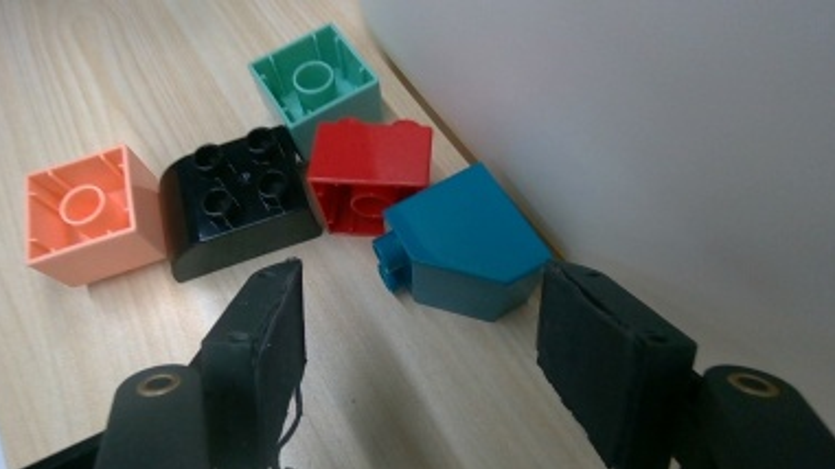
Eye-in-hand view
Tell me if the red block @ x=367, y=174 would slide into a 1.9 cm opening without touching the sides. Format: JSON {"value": false}
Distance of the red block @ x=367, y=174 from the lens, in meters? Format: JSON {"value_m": 0.122}
